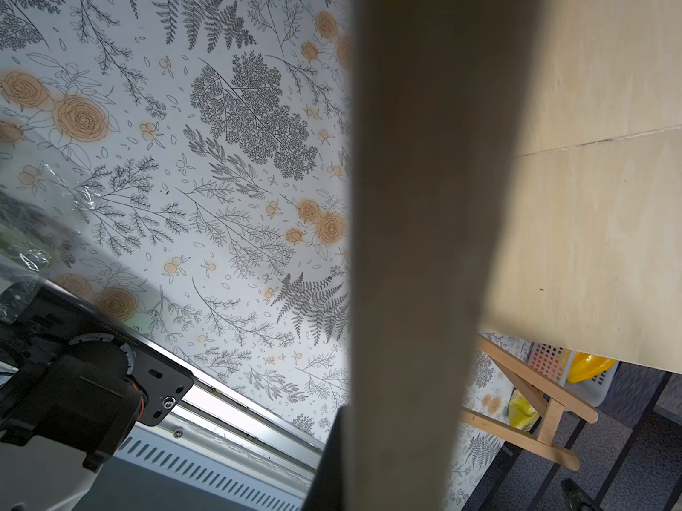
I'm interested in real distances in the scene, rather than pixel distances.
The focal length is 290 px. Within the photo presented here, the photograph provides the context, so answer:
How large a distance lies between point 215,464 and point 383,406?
431 mm

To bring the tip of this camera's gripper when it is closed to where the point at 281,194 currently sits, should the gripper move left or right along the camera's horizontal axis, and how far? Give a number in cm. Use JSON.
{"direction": "left", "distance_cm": 8.4}

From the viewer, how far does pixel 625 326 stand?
38.0 centimetres

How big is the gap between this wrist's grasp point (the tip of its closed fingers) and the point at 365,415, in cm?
1.2

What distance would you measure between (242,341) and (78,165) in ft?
0.83

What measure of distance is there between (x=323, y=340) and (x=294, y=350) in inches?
1.83

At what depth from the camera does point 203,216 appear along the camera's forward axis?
0.36 metres

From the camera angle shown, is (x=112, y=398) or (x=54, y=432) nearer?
(x=54, y=432)

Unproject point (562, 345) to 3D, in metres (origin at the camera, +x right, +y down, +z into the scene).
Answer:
(0.362, 0.138, 0.443)

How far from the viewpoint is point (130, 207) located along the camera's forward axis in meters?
0.33

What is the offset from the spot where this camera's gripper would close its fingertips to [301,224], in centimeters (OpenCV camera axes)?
(-6.1, -9.0, 31.2)

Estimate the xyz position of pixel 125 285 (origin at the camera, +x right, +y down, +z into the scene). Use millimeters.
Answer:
(-240, 32, 343)

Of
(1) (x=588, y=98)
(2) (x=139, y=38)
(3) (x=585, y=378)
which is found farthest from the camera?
(3) (x=585, y=378)

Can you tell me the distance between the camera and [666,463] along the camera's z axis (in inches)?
22.85

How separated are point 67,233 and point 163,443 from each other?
10.48 inches

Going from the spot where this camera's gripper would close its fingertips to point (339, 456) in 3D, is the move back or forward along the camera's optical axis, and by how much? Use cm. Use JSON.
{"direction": "back", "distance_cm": 2.4}

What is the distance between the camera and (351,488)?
6.7 cm

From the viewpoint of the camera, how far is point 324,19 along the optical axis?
366 mm

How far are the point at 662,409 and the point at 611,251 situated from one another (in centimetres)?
59.7

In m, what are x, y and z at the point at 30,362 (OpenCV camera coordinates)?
(-0.309, 0.100, 0.313)

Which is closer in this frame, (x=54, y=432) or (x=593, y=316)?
(x=54, y=432)

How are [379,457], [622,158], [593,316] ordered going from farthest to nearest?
1. [593,316]
2. [622,158]
3. [379,457]

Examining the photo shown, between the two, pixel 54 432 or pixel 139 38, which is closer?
pixel 54 432

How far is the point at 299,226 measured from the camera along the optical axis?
1.334 feet

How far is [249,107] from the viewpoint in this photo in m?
0.35

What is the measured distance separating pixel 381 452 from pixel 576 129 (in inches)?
13.54

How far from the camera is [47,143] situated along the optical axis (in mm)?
296
